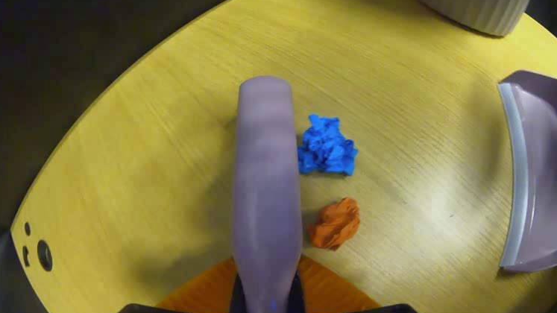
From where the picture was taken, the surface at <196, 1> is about 226 mm away.
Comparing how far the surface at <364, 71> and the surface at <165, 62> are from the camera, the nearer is the surface at <364, 71>.
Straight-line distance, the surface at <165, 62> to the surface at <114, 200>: 178 mm.
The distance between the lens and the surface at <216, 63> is 217 mm.
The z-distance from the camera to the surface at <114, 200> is 180 mm.
